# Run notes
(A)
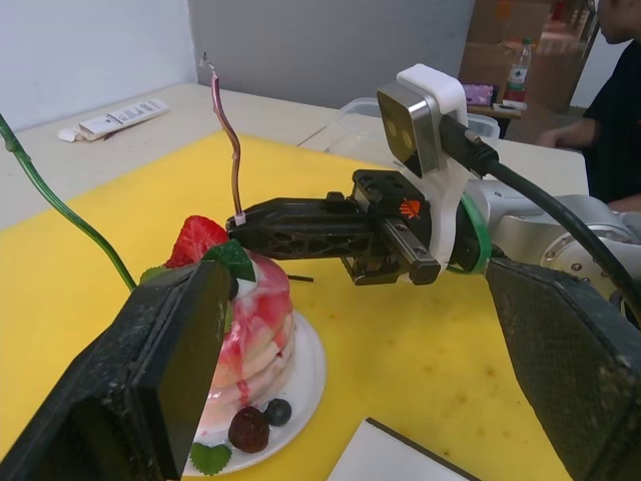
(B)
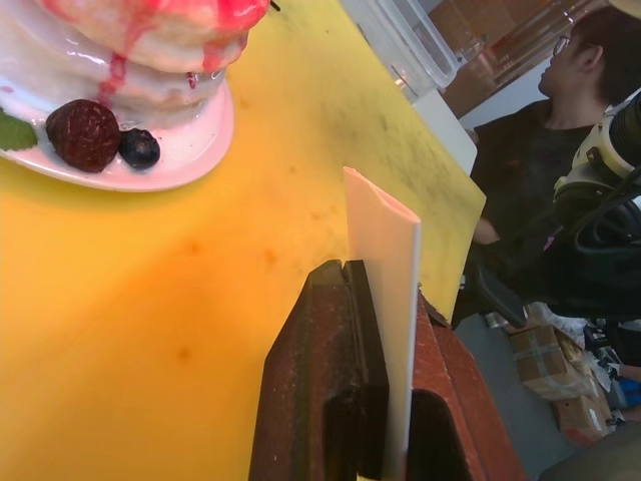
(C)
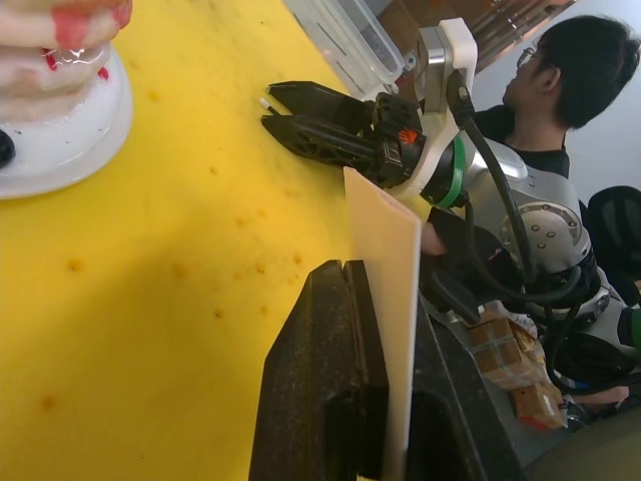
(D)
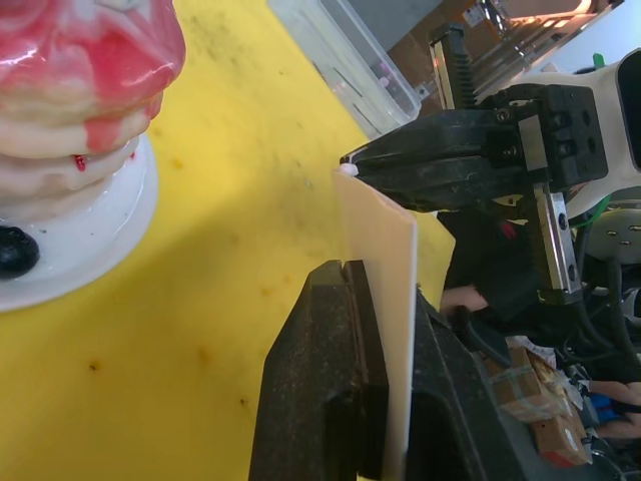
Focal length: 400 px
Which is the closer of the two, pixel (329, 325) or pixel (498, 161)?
pixel (329, 325)
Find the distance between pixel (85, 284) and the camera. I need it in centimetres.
10.6 cm
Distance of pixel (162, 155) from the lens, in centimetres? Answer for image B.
12.6 cm
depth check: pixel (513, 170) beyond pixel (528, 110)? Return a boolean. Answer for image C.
false
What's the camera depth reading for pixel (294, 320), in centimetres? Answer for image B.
7.1 cm
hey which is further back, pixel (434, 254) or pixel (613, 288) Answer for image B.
pixel (613, 288)
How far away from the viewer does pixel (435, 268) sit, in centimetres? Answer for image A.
17.5 cm
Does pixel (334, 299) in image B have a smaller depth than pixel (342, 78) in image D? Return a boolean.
true
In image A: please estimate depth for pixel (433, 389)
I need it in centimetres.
22.0 cm
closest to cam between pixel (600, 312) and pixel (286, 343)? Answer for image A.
pixel (600, 312)
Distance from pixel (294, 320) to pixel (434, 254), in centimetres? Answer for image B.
20.8 cm
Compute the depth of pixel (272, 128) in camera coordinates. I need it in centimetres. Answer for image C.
22.5 cm
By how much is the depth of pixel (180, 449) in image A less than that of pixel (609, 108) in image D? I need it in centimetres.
8.4 cm
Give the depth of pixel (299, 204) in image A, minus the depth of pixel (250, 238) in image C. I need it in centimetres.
2.8 cm
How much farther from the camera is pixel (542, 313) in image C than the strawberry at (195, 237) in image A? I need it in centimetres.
14.6 cm
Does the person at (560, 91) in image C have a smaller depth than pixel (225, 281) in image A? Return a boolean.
false
